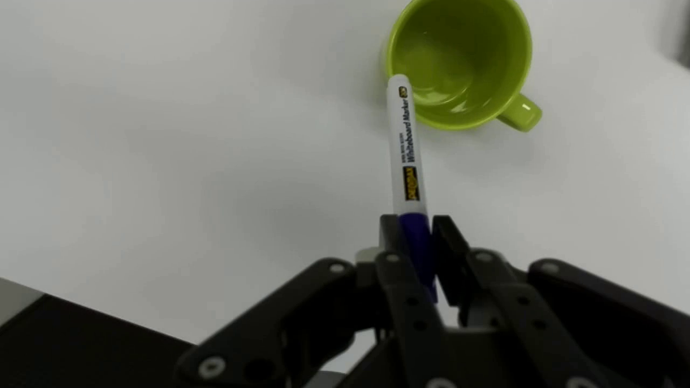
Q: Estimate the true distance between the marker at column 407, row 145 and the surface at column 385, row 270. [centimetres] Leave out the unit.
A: 8
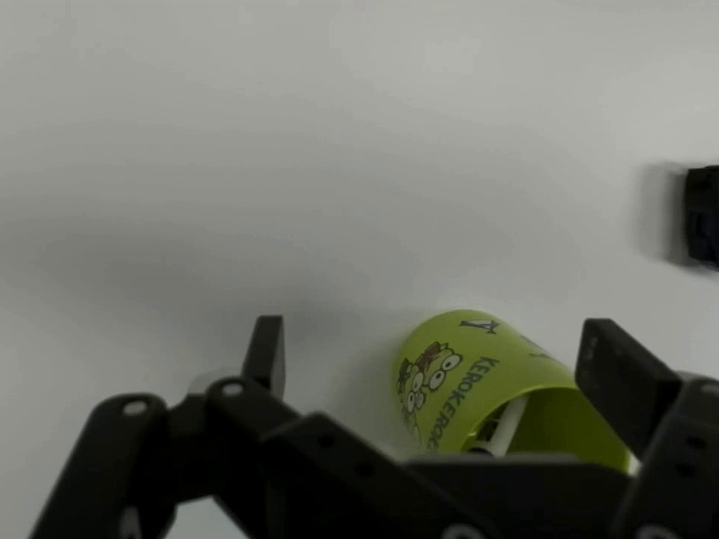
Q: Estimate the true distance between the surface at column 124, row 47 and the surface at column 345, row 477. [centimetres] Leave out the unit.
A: 24
